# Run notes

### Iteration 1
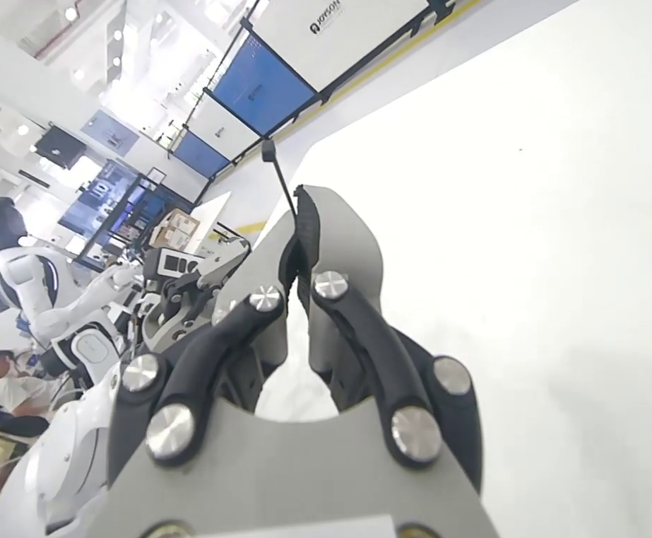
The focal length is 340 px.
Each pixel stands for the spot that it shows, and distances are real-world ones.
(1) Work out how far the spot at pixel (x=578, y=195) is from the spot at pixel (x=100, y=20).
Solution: 6.991 m.

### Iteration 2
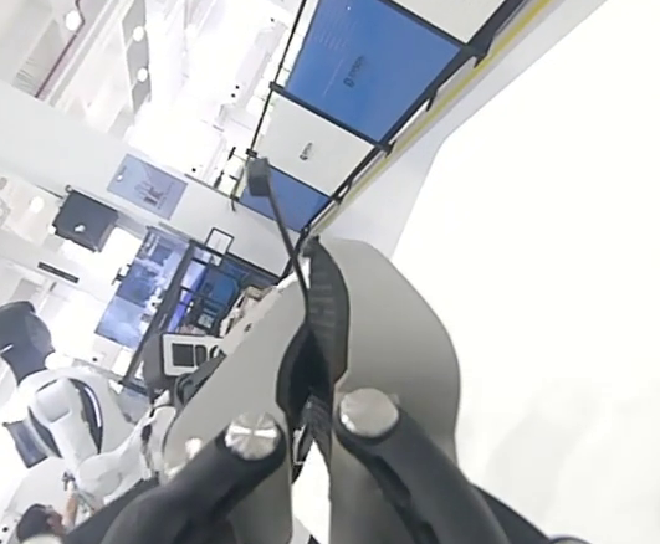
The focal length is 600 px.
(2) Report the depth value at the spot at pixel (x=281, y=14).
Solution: 6.439 m.
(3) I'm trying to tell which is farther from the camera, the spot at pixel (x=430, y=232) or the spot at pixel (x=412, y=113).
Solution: The spot at pixel (x=412, y=113).
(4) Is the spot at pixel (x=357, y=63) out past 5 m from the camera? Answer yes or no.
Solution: No.

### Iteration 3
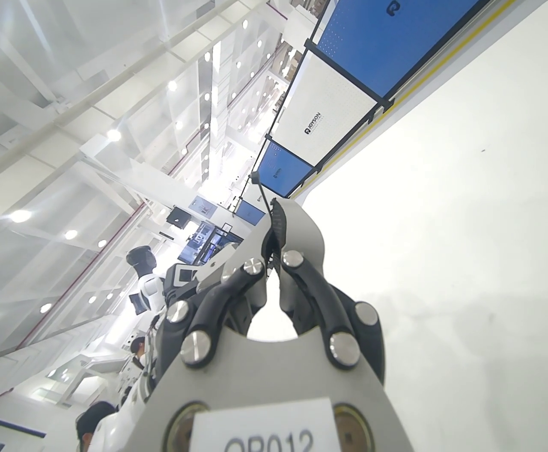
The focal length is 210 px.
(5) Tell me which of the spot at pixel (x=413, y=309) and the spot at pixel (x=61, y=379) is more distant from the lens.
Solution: The spot at pixel (x=61, y=379).
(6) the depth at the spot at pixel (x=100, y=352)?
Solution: 5.239 m.

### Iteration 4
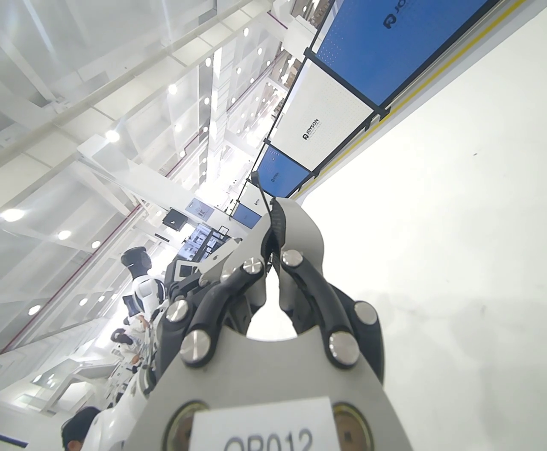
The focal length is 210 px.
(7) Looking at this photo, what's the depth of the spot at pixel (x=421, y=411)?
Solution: 0.145 m.
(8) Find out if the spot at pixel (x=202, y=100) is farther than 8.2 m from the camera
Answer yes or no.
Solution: No.
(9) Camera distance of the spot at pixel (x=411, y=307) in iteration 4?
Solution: 0.194 m.
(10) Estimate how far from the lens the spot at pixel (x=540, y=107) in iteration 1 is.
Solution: 0.321 m.
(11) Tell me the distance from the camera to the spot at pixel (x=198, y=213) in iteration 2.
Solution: 5.100 m.
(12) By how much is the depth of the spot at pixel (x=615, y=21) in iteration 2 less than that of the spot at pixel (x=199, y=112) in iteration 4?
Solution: 5.717 m.
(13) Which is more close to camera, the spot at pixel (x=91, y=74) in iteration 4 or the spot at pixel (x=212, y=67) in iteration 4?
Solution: The spot at pixel (x=91, y=74) in iteration 4.
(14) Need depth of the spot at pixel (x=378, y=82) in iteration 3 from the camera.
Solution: 1.954 m.
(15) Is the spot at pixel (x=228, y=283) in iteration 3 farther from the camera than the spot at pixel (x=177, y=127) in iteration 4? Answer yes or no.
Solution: No.
